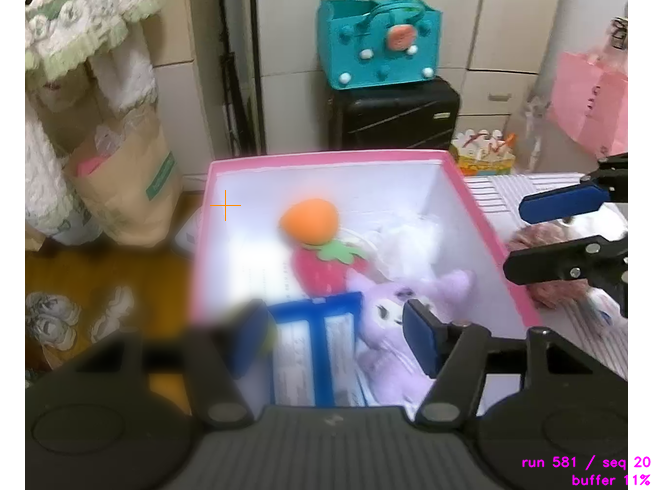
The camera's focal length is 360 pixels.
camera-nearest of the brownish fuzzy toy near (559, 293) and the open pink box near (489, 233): The open pink box.
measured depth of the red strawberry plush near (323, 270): 0.308 m.
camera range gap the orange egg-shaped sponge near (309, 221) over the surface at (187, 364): 0.226 m.
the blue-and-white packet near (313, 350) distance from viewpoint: 0.274 m.
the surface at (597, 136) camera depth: 0.819 m.
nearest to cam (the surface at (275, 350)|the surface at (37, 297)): The surface at (275, 350).
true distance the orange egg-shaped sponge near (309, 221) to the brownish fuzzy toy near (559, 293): 0.250 m.
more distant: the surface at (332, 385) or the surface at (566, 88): The surface at (566, 88).
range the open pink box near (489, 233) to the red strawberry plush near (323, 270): 0.138 m.
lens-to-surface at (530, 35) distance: 0.963 m.
